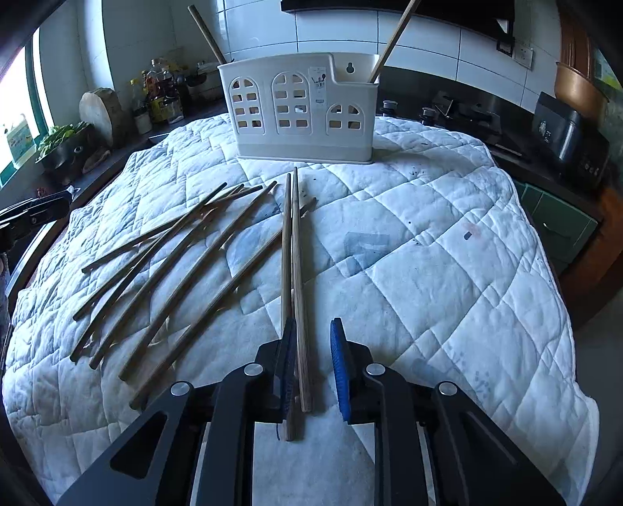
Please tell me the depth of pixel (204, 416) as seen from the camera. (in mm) 61 millimeters
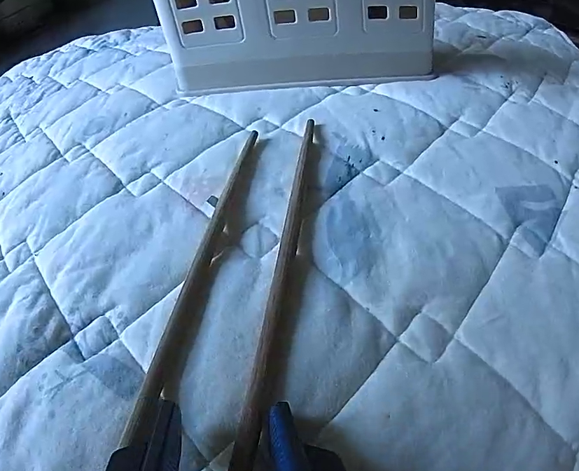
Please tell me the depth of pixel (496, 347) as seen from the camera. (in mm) 137 millimeters
